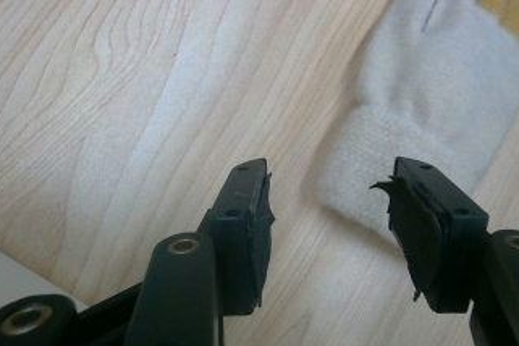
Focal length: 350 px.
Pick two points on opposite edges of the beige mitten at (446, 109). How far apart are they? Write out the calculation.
True span: about 8.5 cm
Opposite edges: (359, 75), (505, 133)
Apparent span = sqrt((505 - 359)^2 + (133 - 75)^2) = 157 px
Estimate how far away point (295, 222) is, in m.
0.175
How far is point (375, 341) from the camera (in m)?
0.173
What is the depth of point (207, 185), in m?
0.170
